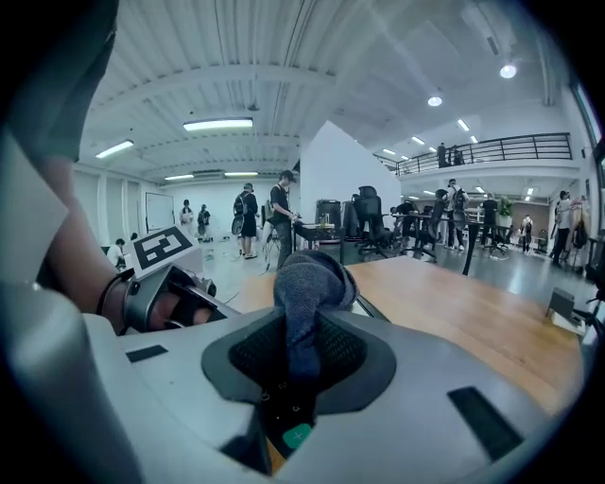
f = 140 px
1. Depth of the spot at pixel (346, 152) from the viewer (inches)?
The spot at pixel (346, 152) sits about 133.6 in away.
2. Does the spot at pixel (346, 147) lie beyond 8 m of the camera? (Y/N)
N
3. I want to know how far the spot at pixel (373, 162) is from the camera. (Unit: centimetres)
Looks like 385.5 cm.
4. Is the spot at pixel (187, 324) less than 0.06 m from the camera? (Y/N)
N
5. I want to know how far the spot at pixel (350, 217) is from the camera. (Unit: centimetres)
The spot at pixel (350, 217) sits about 343.0 cm away.
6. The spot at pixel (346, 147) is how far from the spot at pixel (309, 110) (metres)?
Close to 1.701 m.
